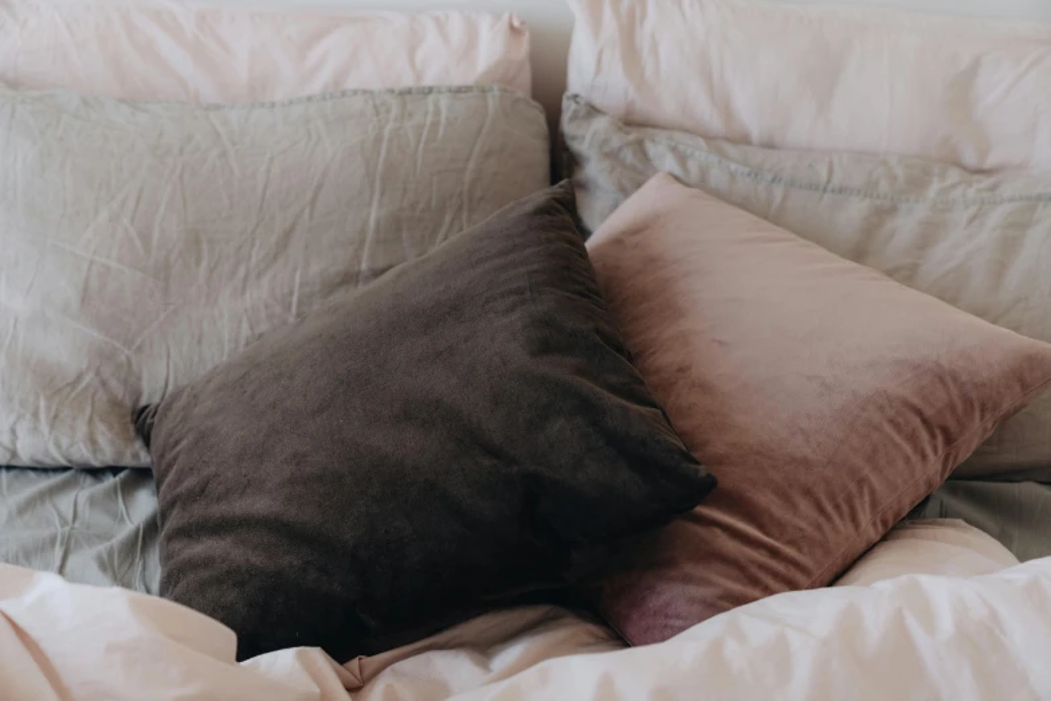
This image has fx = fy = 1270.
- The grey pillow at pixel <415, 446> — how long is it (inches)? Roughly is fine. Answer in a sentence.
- I make the grey pillow at pixel <415, 446> about 17 inches.
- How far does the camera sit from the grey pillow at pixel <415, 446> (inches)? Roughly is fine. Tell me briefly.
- 42 inches from the camera.
